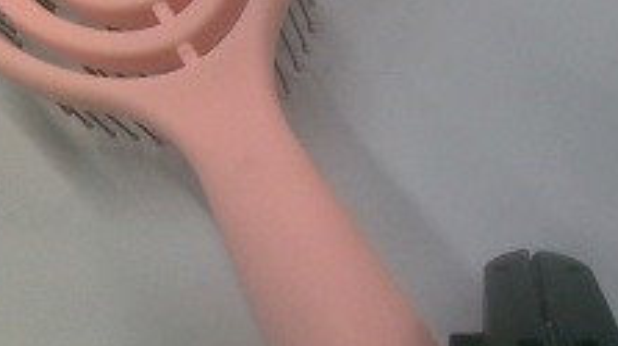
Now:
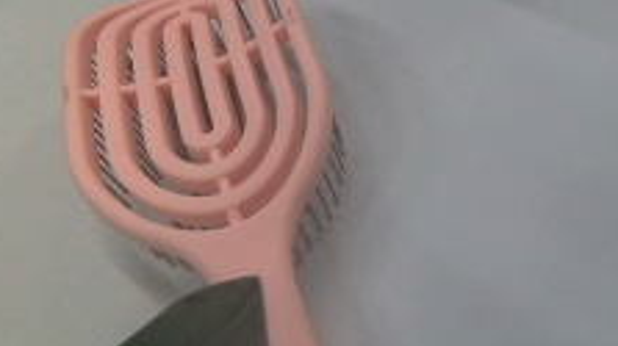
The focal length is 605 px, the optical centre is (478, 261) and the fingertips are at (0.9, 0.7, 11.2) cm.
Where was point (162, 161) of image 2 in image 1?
out of view
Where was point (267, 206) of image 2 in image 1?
[229, 36]
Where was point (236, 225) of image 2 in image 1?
[194, 65]
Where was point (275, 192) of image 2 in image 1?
[236, 17]
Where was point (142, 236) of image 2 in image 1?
[54, 87]
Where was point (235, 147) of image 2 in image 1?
out of view
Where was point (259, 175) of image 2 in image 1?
out of view
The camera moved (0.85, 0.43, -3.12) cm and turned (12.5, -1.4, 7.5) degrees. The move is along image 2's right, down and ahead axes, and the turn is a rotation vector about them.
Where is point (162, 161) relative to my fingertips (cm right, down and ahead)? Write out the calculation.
Same point in image 1: out of view, so can't triangulate
Depth ≈ 16.2 cm
Right of the camera = (x - centre x) * depth / focal length = (162 - 478) * 16.2 / 605 = -8.5 cm
Down from the camera = (y - centre y) * depth / focal length = (161 - 261) * 16.2 / 605 = -2.7 cm
Offset = (right, down, depth) - fingertips = (-8.5, -2.7, 16.2) - (0.9, 0.7, 11.2) = (-9.4, -3.4, 5.0) cm
Would the fingertips close on that exact spot? no
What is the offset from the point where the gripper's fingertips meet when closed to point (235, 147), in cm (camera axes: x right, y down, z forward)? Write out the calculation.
Same point in image 1: out of view, so can't triangulate
Depth ≈ 16.9 cm
Right of the camera = (x - centre x) * depth / focal length = (235 - 478) * 16.9 / 605 = -6.8 cm
Down from the camera = (y - centre y) * depth / focal length = (147 - 261) * 16.9 / 605 = -3.2 cm
Offset = (right, down, depth) - fingertips = (-6.8, -3.2, 16.9) - (0.9, 0.7, 11.2) = (-7.7, -3.9, 5.7) cm
Would the fingertips close on that exact spot? no
